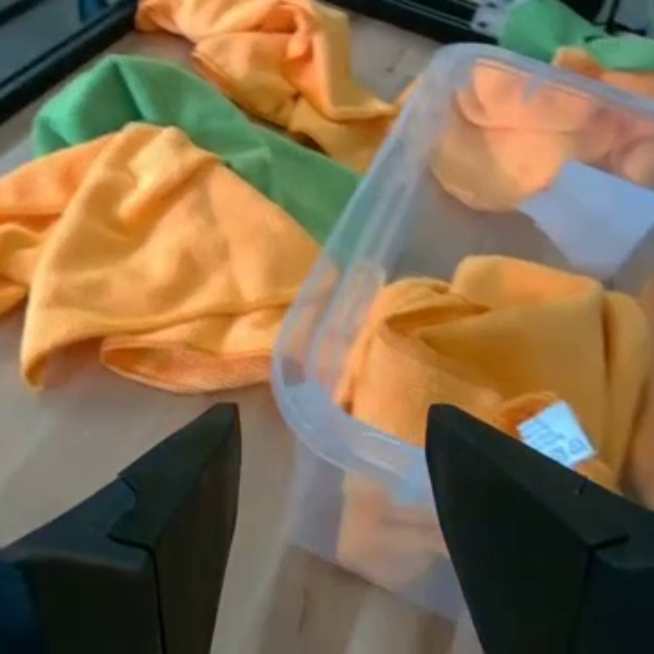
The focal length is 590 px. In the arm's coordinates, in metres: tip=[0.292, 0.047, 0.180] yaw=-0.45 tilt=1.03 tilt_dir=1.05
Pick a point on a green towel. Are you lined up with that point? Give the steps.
Green towel: pixel (131, 89)
Spot straight below the gripper: (258, 647)
Offset right in the image ~ -0.103 m
Offset up in the image ~ 0.323 m
Image right, in the arm's axes = (cos(yaw), sin(yaw)) = (cos(-0.45), sin(-0.45)) = (0.900, -0.435)
Image up, in the arm's axes = (-sin(yaw), cos(yaw)) = (0.435, 0.900)
Move = offset right * image right + offset up * image up = -0.103 * (0.900, -0.435) + 0.323 * (0.435, 0.900) = (0.048, 0.336) m
Target = tip + move = (0.292, 0.047) + (0.048, 0.336) = (0.340, 0.383) m
Distance to move = sqrt(0.048**2 + 0.336**2) = 0.339 m
Lined up (within 0.02 m)? 0.339 >= 0.02, so no
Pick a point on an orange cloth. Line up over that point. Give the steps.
Orange cloth: pixel (157, 260)
Spot straight below the gripper: (258, 647)
Offset right in the image ~ -0.069 m
Offset up in the image ~ 0.193 m
Image right, in the arm's axes = (cos(yaw), sin(yaw)) = (cos(-0.45), sin(-0.45)) = (0.900, -0.435)
Image up, in the arm's axes = (-sin(yaw), cos(yaw)) = (0.435, 0.900)
Move = offset right * image right + offset up * image up = -0.069 * (0.900, -0.435) + 0.193 * (0.435, 0.900) = (0.022, 0.204) m
Target = tip + move = (0.292, 0.047) + (0.022, 0.204) = (0.314, 0.251) m
Distance to move = sqrt(0.022**2 + 0.204**2) = 0.205 m
Lined up before moving (within 0.02 m)? 0.205 >= 0.02, so no
